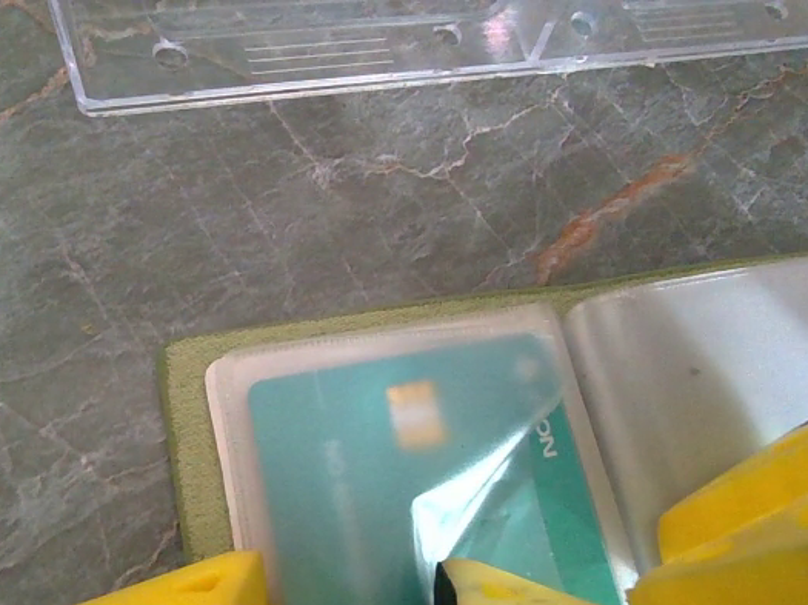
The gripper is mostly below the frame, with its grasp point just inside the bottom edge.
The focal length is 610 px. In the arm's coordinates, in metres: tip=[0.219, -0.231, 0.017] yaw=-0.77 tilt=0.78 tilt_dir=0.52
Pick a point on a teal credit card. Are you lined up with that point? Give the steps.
Teal credit card: at (353, 462)
Spot straight below the gripper: (349, 594)
Error right in the picture ≈ 0.001 m
Error up in the picture ≈ 0.020 m
Picture right, in the arm's axes = (cos(yaw), sin(yaw)) = (cos(-0.77), sin(-0.77)) = (0.718, -0.696)
Picture up, in the arm's axes = (-sin(yaw), cos(yaw)) = (0.696, 0.718)
Move = error right * picture right + error up * picture up = 0.001 * (0.718, -0.696) + 0.020 * (0.696, 0.718) = (0.015, 0.014) m
New position = tip + move = (0.219, -0.231) + (0.015, 0.014) = (0.234, -0.217) m
Distance to move = sqrt(0.015^2 + 0.014^2) = 0.021 m
Lined up (within 0.02 m)? 0.021 >= 0.02, so no
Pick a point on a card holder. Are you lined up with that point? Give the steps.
Card holder: at (191, 447)
Spot straight below the gripper: (349, 594)
Error right in the picture ≈ -0.025 m
Error up in the picture ≈ 0.023 m
Picture right, in the arm's axes = (cos(yaw), sin(yaw)) = (cos(-0.77), sin(-0.77)) = (0.718, -0.696)
Picture up, in the arm's axes = (-sin(yaw), cos(yaw)) = (0.696, 0.718)
Move = error right * picture right + error up * picture up = -0.025 * (0.718, -0.696) + 0.023 * (0.696, 0.718) = (-0.002, 0.034) m
New position = tip + move = (0.219, -0.231) + (-0.002, 0.034) = (0.217, -0.197) m
Distance to move = sqrt((-0.002)^2 + 0.034^2) = 0.034 m
Lined up (within 0.02 m)? 0.034 >= 0.02, so no
